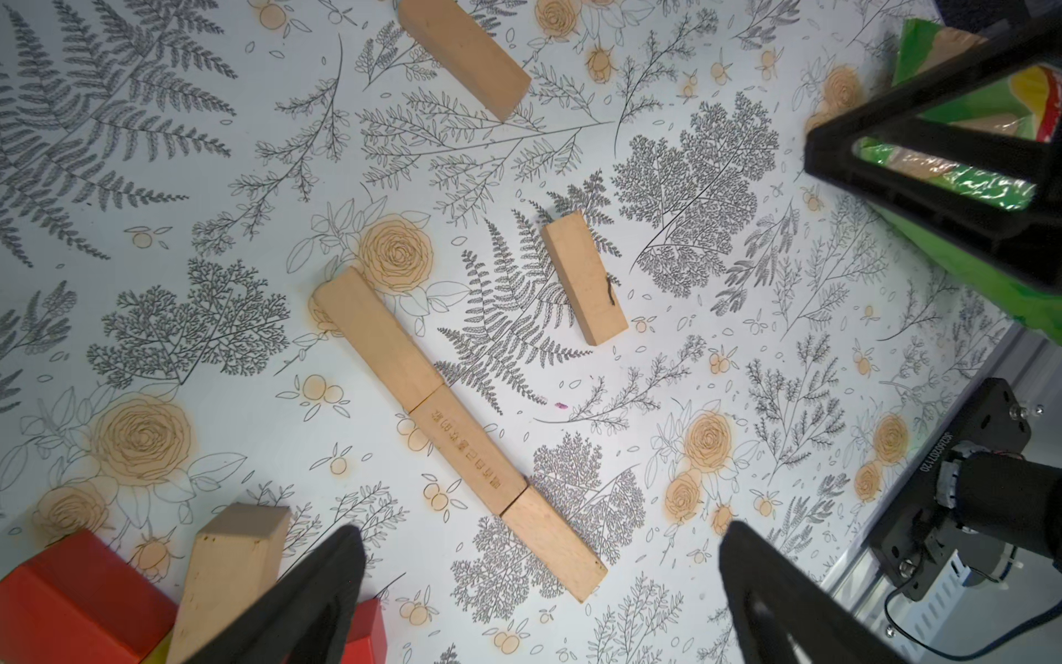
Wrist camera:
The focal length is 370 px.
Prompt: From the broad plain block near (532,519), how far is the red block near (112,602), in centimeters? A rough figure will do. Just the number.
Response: 19

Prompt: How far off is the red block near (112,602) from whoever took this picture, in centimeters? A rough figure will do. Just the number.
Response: 16

